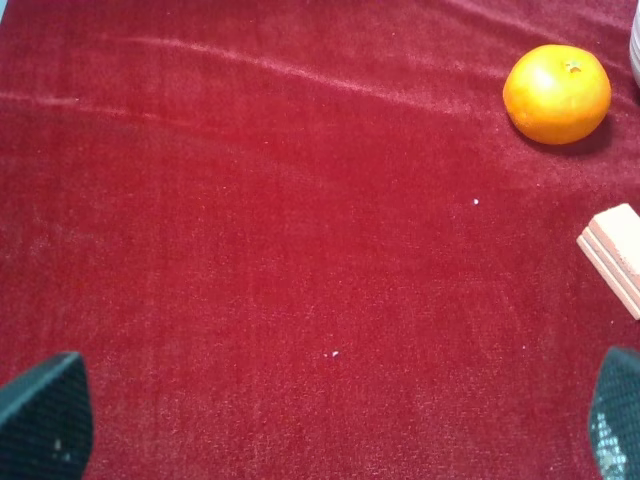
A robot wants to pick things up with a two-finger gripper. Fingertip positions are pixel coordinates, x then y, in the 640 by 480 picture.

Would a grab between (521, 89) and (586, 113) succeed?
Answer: No

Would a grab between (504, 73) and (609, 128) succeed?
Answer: Yes

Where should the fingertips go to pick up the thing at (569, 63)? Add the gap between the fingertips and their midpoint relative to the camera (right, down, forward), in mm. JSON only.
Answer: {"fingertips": [[496, 80], [613, 122]], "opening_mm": 90, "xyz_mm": [171, -106, 458]}

